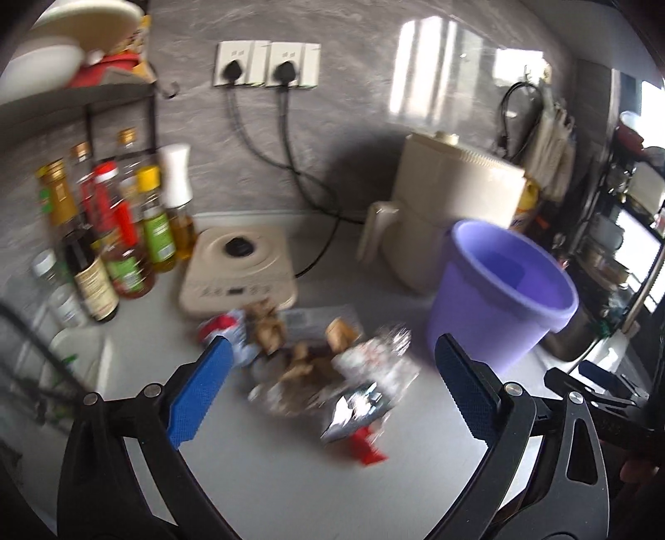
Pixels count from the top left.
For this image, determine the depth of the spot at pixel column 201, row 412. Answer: 0.072 m
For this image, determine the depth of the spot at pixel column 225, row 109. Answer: 0.355 m
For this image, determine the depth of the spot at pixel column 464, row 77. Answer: 0.389 m
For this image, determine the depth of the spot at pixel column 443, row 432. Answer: 0.232 m
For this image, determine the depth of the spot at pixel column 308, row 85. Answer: 0.357 m
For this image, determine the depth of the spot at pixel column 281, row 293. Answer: 0.351 m
